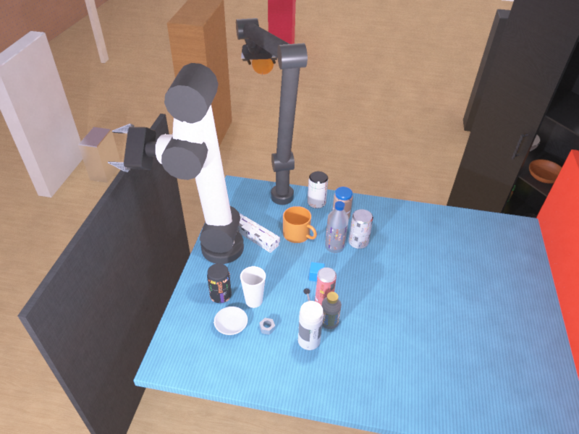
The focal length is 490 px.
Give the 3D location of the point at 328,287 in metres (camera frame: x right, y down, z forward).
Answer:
(0.109, 0.195, 1.358)

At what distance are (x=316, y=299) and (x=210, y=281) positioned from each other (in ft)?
1.005

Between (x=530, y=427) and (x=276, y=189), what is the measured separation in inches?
40.55

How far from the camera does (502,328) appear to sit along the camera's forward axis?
140.1 cm

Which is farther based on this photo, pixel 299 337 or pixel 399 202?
pixel 399 202

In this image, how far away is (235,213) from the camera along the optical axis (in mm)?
1536

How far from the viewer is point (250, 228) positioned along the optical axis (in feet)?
5.283

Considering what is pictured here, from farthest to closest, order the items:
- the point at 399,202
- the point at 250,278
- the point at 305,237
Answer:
the point at 399,202, the point at 305,237, the point at 250,278

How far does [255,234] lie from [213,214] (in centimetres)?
20.2

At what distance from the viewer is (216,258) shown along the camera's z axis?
152.8 centimetres

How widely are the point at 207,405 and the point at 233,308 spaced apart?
69.3 cm

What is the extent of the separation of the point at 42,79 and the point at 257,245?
1664mm

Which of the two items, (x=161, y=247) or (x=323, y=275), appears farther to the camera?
(x=161, y=247)

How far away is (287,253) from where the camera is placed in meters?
1.588

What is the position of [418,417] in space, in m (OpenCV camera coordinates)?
(0.317, 0.492, 1.210)

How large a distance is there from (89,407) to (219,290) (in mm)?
561

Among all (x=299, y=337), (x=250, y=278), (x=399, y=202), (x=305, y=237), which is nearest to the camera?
(x=299, y=337)

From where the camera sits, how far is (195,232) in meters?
2.564

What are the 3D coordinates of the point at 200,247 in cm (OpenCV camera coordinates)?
(-29.1, 9.8, 160.0)

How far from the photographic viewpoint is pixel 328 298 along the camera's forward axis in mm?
1320

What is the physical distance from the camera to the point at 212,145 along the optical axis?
4.220 feet

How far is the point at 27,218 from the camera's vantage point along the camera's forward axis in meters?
2.614

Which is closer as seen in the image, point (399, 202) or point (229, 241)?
point (229, 241)
